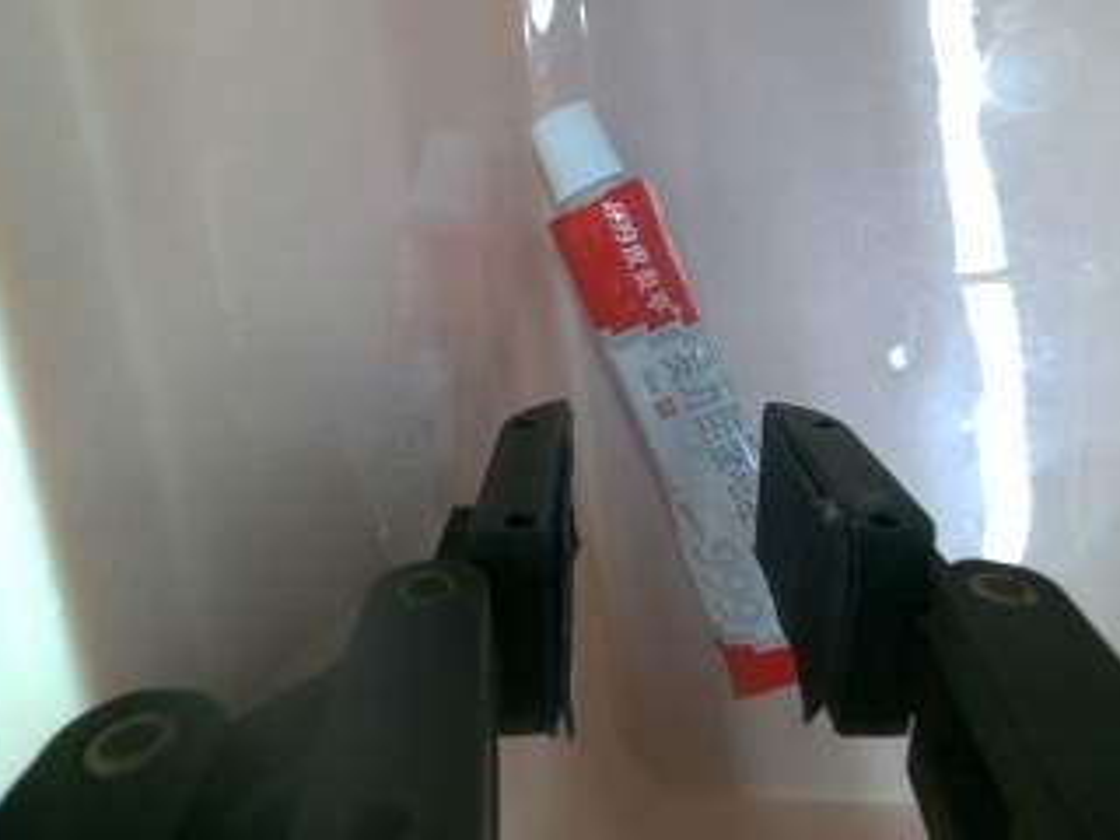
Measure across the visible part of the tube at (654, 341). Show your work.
Real span ~ 13.0 cm
Edge pixels: (562, 110), (791, 682)
Span in the image = sqrt((791 - 562)**2 + (682 - 110)**2) = 616 px
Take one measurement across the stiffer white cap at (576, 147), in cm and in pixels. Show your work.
Real span ~ 1.3 cm
Edge pixels: (545, 163), (604, 133)
Span in the image = sqrt((604 - 545)**2 + (163 - 133)**2) = 66 px
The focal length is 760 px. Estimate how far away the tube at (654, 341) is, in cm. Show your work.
Depth = focal length * real span / span in the image = 760 * 13.0 / 616 = 16.0 cm
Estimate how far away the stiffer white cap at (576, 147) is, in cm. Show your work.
Depth = focal length * real span / span in the image = 760 * 1.3 / 66 = 15.0 cm
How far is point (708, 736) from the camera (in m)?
0.180
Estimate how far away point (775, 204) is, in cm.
15.4
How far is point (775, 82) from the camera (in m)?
0.150
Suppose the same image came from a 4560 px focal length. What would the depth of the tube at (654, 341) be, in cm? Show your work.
Depth = focal length * real span / span in the image = 4560 * 13.0 / 616 = 96.2 cm
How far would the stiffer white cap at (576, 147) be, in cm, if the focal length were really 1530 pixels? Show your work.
Depth = focal length * real span / span in the image = 1530 * 1.3 / 66 = 30.1 cm
